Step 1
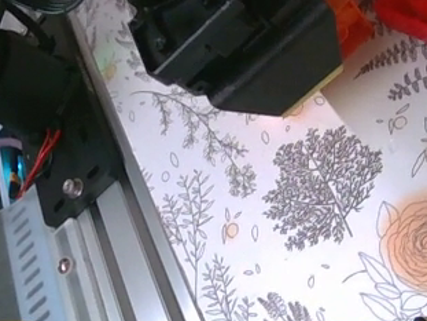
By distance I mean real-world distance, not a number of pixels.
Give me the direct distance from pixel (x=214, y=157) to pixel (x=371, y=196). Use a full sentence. Measured in 3D, the distance from pixel (x=214, y=157) to pixel (x=371, y=196) is 9.6 centimetres.
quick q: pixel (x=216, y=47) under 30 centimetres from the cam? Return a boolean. true
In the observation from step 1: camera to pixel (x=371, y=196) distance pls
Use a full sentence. From the look of it, pixel (x=371, y=196) is 24.2 centimetres from the camera.
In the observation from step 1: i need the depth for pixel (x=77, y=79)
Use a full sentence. The distance between the lens and pixel (x=77, y=79) is 38.9 centimetres.
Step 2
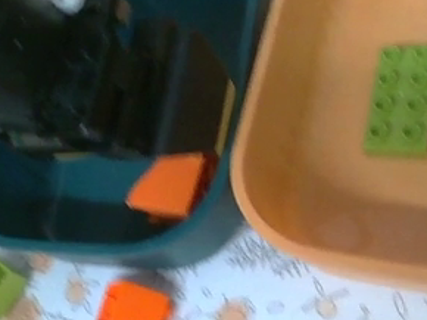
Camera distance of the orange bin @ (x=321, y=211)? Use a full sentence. From the viewpoint of this photo, the orange bin @ (x=321, y=211) is 31.4 centimetres away.
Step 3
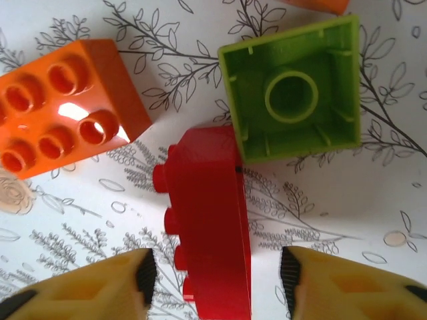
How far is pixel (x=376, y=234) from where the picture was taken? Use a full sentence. The z-distance from the camera to pixel (x=376, y=234) is 10.6 centimetres.
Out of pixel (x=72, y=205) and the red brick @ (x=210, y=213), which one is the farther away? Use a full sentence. Of pixel (x=72, y=205) and the red brick @ (x=210, y=213), the one sitting further away is pixel (x=72, y=205).
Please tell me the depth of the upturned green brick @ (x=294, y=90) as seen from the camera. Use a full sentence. From the look of it, the upturned green brick @ (x=294, y=90) is 8.1 centimetres from the camera.
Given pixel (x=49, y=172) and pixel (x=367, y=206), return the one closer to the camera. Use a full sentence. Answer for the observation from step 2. Comparing pixel (x=49, y=172) with pixel (x=367, y=206), the nearer to the camera is pixel (x=367, y=206).
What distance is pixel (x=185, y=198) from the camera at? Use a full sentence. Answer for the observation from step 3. The depth at pixel (x=185, y=198) is 7.2 centimetres.
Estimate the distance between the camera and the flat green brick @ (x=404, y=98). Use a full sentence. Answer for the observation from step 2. Along the camera's viewing axis, the flat green brick @ (x=404, y=98) is 31.9 centimetres out.
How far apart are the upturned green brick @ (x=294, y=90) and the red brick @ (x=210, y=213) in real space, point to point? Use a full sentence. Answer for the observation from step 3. The distance separating the upturned green brick @ (x=294, y=90) and the red brick @ (x=210, y=213) is roughly 4.6 centimetres.
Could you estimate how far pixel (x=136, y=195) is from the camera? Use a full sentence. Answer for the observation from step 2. The depth of pixel (x=136, y=195) is 32.1 centimetres.
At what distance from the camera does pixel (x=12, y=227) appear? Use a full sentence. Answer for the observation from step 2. The distance between the lens and pixel (x=12, y=227) is 34.4 centimetres.
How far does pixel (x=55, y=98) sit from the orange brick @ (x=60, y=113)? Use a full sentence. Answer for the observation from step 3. The Euclidean distance from the orange brick @ (x=60, y=113) to pixel (x=55, y=98) measures 0.5 centimetres.
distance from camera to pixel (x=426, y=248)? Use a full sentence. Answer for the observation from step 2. Looking through the camera, pixel (x=426, y=248) is about 28.8 centimetres away.
